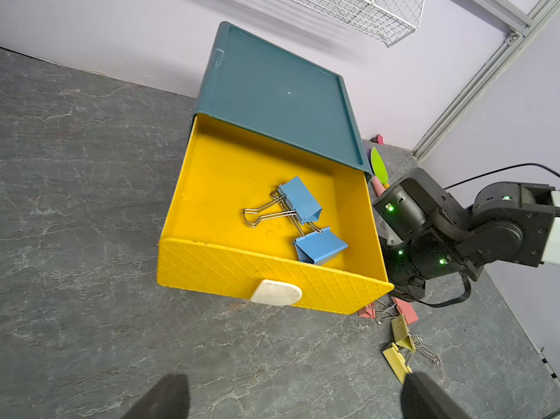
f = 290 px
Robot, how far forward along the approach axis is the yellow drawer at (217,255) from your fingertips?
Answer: About 10.1 cm, forward only.
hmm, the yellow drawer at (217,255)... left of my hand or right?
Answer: Should be left.
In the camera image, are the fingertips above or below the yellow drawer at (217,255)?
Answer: In the camera image, the fingertips are below the yellow drawer at (217,255).
